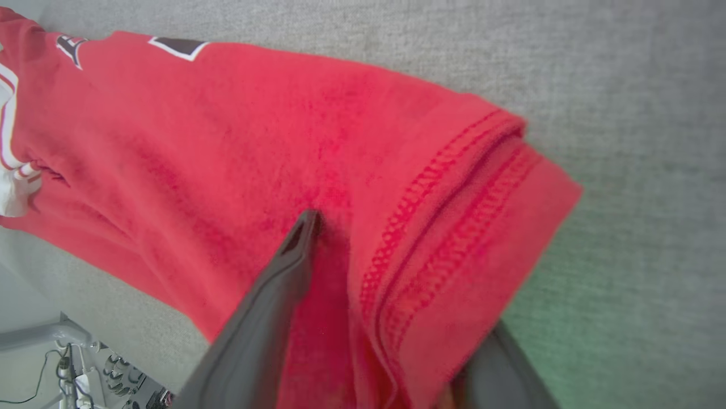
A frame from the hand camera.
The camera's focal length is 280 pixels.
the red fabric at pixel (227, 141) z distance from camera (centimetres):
12
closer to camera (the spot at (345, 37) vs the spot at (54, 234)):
spot at (345, 37)
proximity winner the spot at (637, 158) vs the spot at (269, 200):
spot at (637, 158)
